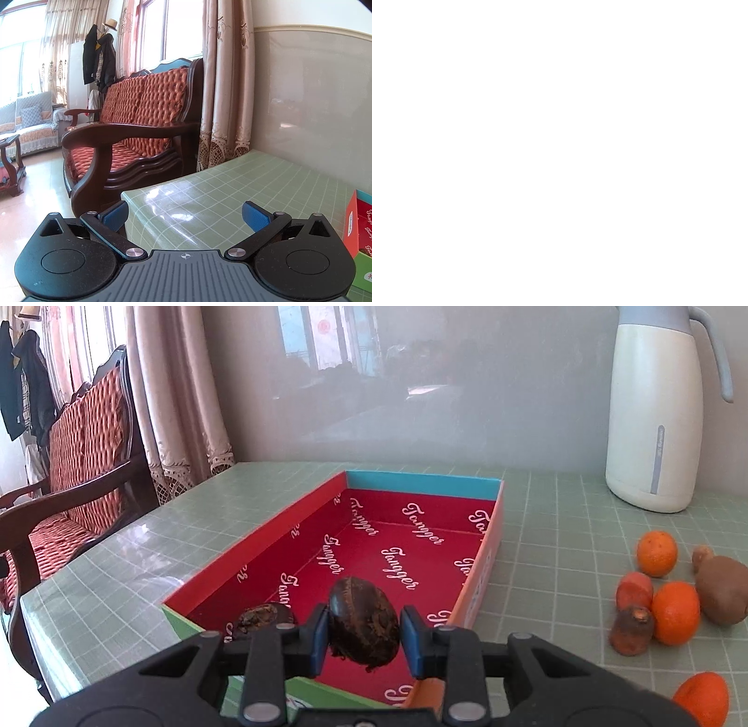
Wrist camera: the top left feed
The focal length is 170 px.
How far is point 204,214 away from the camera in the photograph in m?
0.28

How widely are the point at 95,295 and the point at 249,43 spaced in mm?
733

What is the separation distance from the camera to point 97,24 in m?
1.56

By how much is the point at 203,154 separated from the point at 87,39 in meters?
2.16

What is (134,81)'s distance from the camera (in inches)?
46.11

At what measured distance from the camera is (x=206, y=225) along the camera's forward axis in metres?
0.26

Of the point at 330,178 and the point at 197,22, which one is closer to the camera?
the point at 330,178

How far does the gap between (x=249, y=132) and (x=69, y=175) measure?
763mm

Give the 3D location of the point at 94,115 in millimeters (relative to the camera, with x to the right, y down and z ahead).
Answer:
(-1087, -528, 1841)

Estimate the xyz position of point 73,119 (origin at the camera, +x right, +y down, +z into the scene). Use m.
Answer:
(-1.217, -0.432, 1.555)

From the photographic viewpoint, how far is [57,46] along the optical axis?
6.307 ft

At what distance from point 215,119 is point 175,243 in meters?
0.51

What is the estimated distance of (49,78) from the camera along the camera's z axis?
2.03 meters

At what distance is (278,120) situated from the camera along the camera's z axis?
584mm

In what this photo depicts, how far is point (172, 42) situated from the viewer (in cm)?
111.7

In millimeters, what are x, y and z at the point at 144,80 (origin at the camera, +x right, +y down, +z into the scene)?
(-276, -535, 1061)

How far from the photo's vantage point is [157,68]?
1.02 meters

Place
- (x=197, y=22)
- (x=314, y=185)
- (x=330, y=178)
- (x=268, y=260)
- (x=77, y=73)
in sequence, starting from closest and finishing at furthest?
(x=268, y=260), (x=314, y=185), (x=330, y=178), (x=197, y=22), (x=77, y=73)

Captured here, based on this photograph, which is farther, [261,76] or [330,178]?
[261,76]

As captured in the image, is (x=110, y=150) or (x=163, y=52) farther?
(x=163, y=52)

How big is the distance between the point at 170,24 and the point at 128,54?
617 millimetres

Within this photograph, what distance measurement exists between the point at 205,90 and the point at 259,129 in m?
0.27

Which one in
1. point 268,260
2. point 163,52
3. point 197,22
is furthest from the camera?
point 163,52
